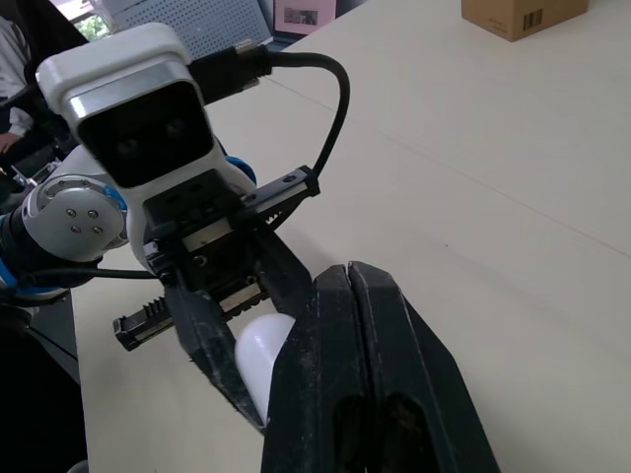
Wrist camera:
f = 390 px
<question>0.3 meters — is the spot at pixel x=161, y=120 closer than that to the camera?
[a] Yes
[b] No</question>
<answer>a</answer>
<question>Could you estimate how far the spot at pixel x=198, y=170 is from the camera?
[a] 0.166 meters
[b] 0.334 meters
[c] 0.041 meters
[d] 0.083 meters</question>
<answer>a</answer>
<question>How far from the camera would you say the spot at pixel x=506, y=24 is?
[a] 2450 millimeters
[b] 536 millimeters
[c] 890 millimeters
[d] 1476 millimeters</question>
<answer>b</answer>
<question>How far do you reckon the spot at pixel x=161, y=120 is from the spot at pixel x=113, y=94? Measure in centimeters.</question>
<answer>1.7 centimeters</answer>
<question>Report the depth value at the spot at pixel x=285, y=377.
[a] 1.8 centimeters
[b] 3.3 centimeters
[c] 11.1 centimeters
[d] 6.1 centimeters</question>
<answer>d</answer>
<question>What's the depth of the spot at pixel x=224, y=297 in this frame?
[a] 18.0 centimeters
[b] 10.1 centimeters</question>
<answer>a</answer>
